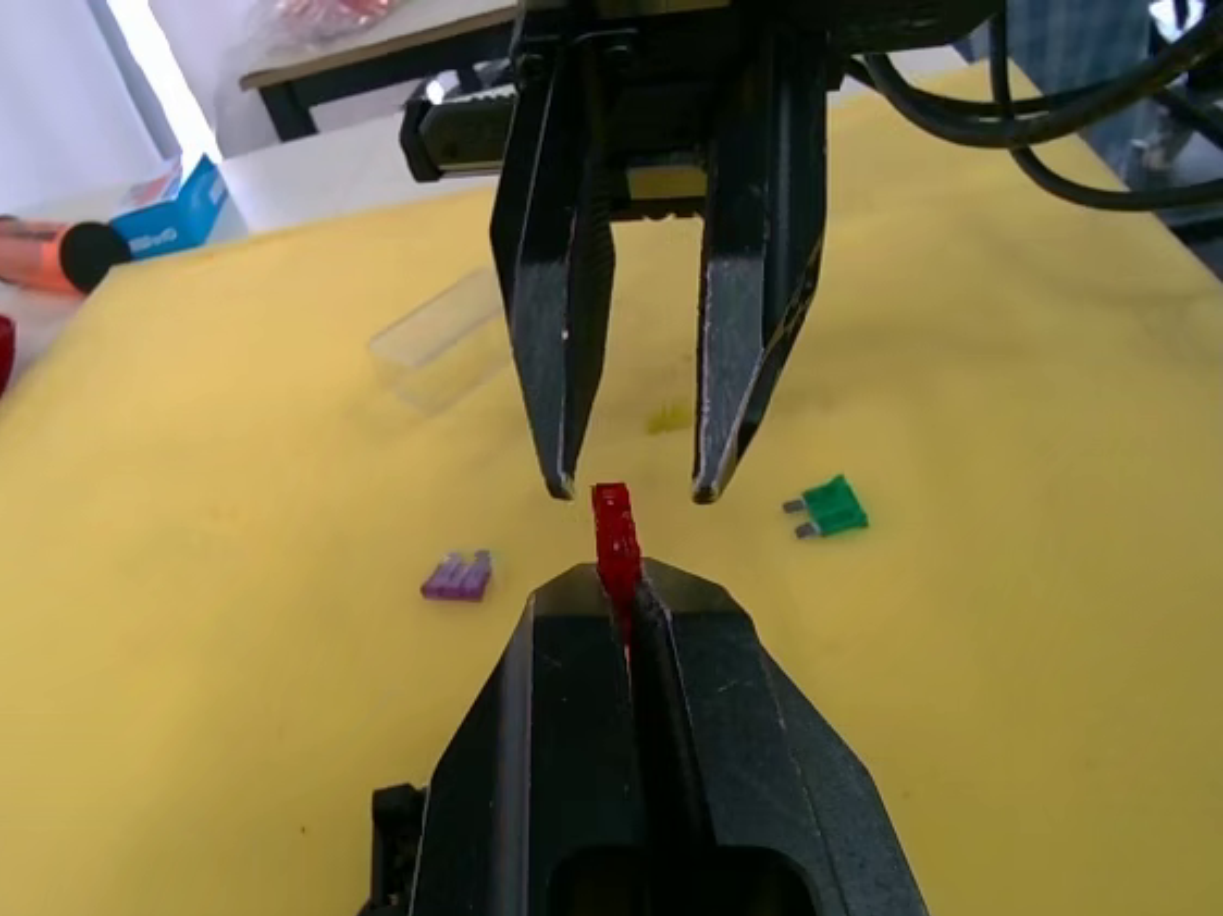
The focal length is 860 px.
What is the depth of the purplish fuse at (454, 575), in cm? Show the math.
Physical span ~ 1.8 cm
Endpoints: (431, 575), (490, 575)
Span in the image = 490 - 431 = 59 px
Distance = focal length * physical span / span in the image = 860 * 1.8 / 59 = 26.2 cm
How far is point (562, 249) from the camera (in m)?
0.126
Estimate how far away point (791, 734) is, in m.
0.066
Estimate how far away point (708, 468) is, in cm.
11.5
